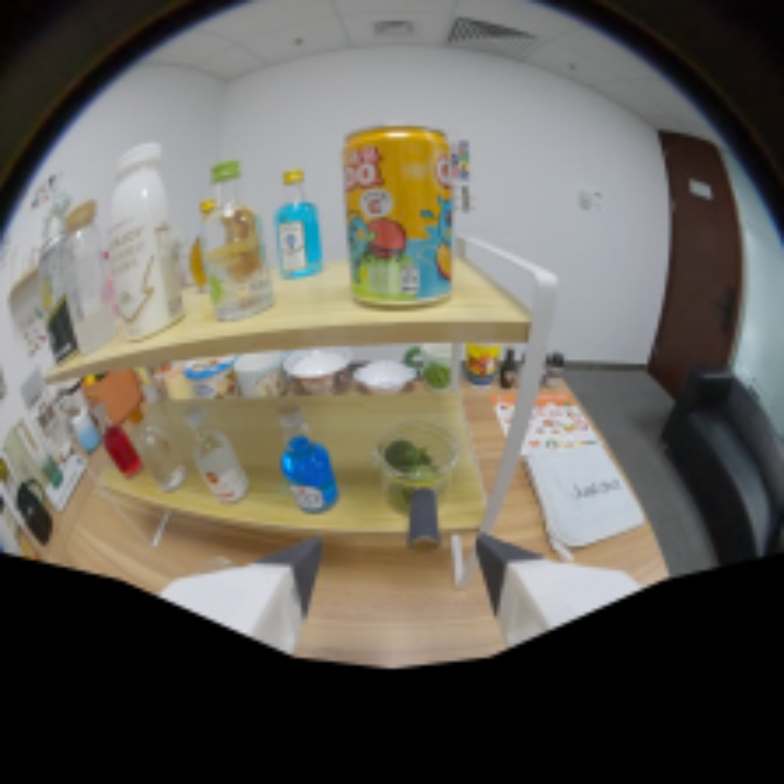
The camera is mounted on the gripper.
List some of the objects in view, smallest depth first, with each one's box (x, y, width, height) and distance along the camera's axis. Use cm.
- yellow soda can: [343, 126, 109, 182]; 10.8 cm
- clear glass bottle: [203, 161, 70, 161]; 14.3 cm
- wooden two-tier shelf: [46, 259, 486, 273]; 15.2 cm
- blue liquid bottle: [280, 406, 60, 108]; 21.6 cm
- blue liquid bottle: [276, 168, 46, 112]; 21.9 cm
- clear glass bottle: [186, 406, 62, 98]; 22.2 cm
- clear glass bottle: [189, 200, 25, 94]; 22.3 cm
- clear glass bottle: [130, 385, 56, 109]; 22.4 cm
- glass pot with handle: [374, 420, 84, 130]; 22.8 cm
- white ceramic bowl: [284, 346, 70, 50]; 63.3 cm
- white ceramic bowl: [354, 360, 62, 36]; 66.9 cm

